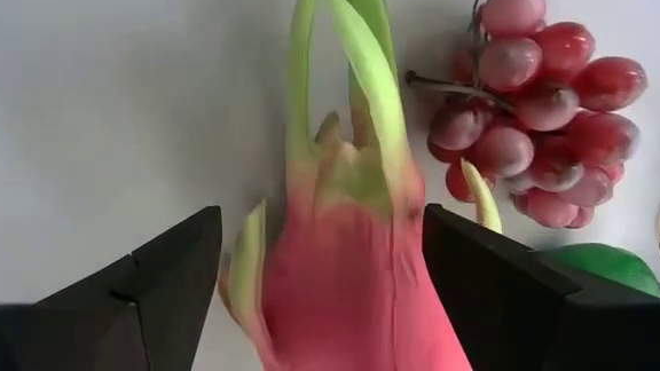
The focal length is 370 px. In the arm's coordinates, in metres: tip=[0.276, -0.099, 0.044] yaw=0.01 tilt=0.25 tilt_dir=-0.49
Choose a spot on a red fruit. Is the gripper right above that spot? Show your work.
Red fruit: at (611, 84)
Going straight down, the gripper lands at: (331, 223)
Error right in the picture ≈ 0.095 m
Error up in the picture ≈ 0.034 m
Picture right, in the arm's axes = (cos(yaw), sin(yaw)) = (cos(0.01), sin(0.01)) = (1.000, 0.010)
Picture up, in the arm's axes = (-sin(yaw), cos(yaw)) = (-0.010, 1.000)
Move = error right · picture right + error up · picture up = 0.095 · (1.000, 0.010) + 0.034 · (-0.010, 1.000) = (0.095, 0.035) m
New position = tip + move = (0.276, -0.099) + (0.095, 0.035) = (0.371, -0.064) m
Length of the move = √(0.095² + 0.035²) = 0.101 m
Lined up (within 0.02 m)? 0.101 ≥ 0.02, so no
